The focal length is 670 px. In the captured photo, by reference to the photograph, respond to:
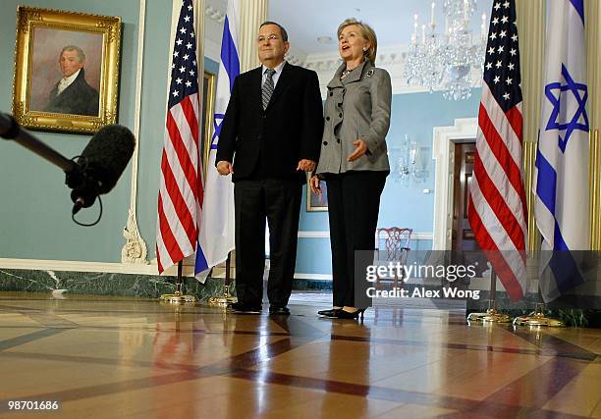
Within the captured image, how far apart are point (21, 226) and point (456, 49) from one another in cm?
546

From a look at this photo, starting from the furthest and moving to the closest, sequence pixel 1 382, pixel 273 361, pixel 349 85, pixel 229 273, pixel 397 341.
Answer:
1. pixel 229 273
2. pixel 349 85
3. pixel 397 341
4. pixel 273 361
5. pixel 1 382

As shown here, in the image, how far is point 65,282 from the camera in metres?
5.51

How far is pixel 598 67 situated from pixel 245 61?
257 centimetres

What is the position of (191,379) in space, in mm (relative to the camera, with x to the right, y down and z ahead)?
(-247, 383, 1521)

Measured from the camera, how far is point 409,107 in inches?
445

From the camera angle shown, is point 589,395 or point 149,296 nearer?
point 589,395

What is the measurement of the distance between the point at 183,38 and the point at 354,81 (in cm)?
209

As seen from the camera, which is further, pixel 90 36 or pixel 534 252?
pixel 90 36

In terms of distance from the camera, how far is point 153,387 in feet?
4.57

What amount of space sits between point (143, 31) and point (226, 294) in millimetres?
2450

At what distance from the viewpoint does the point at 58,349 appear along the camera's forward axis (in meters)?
1.97

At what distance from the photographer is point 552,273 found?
391 centimetres

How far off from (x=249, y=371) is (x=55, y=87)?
15.3 feet

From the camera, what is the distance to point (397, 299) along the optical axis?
8672mm

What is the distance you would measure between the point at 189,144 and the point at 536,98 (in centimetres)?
250

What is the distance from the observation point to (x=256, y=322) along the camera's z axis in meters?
3.17

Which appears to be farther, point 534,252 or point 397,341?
point 534,252

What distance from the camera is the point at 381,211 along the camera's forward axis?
37.2 ft

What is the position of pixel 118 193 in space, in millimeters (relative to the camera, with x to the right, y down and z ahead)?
(-1515, -131, 5605)

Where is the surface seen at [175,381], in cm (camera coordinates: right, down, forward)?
(-27, 38, 148)

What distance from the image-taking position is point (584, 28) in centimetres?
413

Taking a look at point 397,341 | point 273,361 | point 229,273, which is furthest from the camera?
point 229,273
